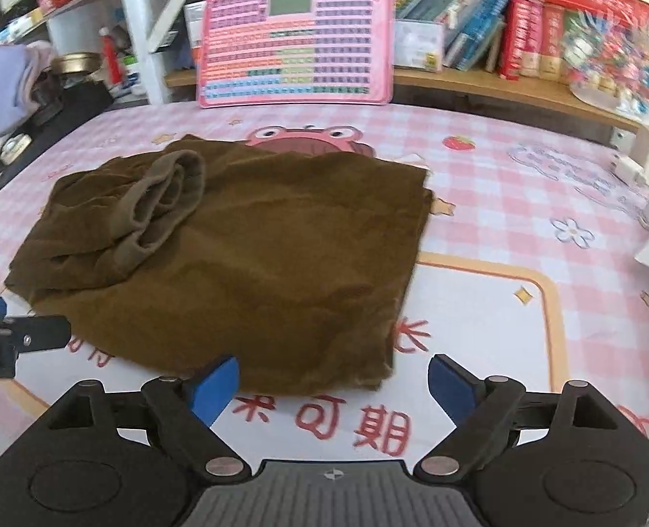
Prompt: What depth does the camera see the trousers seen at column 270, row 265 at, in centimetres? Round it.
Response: Relative to the camera, the trousers seen at column 270, row 265 sits at a depth of 25 cm.

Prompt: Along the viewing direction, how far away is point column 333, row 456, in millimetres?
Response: The camera is separated from point column 333, row 456 by 168 mm.

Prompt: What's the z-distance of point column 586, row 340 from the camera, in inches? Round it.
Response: Seen from the camera, point column 586, row 340 lies at a depth of 8 in.

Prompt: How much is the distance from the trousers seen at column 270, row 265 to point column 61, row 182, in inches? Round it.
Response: The estimated distance from point column 61, row 182 to the trousers seen at column 270, row 265 is 9 in.

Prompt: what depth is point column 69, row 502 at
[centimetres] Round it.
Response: The range from the camera to point column 69, row 502 is 4 cm.

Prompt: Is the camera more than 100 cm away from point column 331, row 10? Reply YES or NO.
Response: NO

